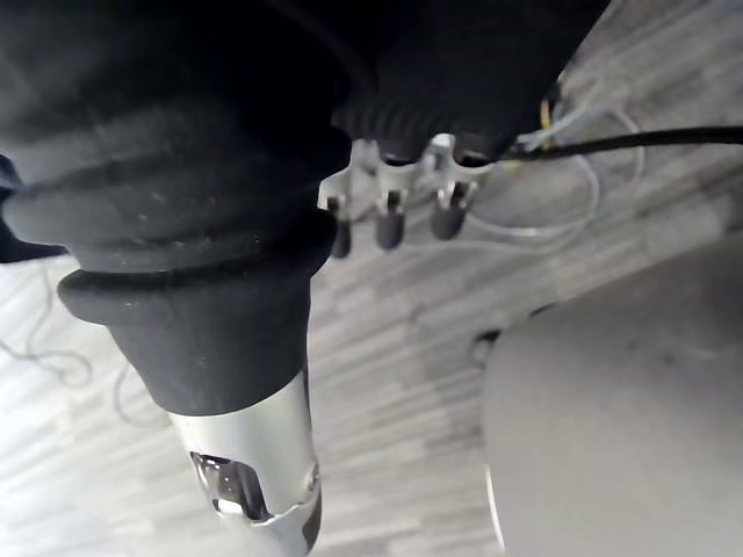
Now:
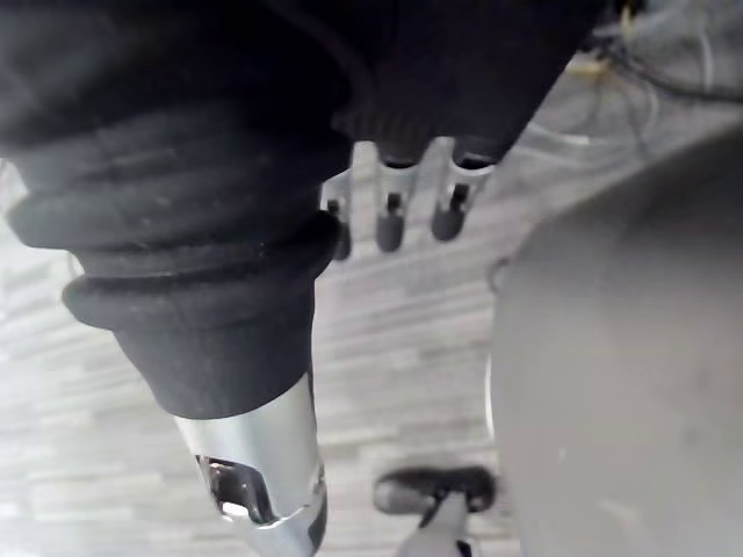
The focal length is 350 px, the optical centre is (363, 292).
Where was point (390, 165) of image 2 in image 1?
on the gripper
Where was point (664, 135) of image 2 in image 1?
[612, 208]
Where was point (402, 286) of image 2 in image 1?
[397, 380]
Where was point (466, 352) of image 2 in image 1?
[466, 439]
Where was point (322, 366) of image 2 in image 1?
[338, 464]
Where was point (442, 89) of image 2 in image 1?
on the gripper
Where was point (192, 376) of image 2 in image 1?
on the gripper
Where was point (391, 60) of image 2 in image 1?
on the gripper
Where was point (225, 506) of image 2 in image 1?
on the gripper
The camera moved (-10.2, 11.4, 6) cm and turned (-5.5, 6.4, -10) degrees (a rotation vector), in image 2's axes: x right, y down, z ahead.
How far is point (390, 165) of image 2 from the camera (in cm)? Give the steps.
In image 1: it moves with the camera, so can't triangulate
Depth by eye ~ 13.2 cm
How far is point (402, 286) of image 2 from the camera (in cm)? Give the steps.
In image 1: (397, 380)
Lens distortion: small
Corrected for the turn = (397, 380) rotated by (5.5, -6.4, 10) degrees = (345, 346)
Shift in y = 346 - 286 = 60 px
Pixels from centre = 346 - 292 = 54 px
Depth = (focal length * move down - pixels from centre * move ahead) / shift = (350 * 11.4 - 54 * 6) / 60 = (3990 - 324) / 60 = 3666 / 60 = 61.1 cm
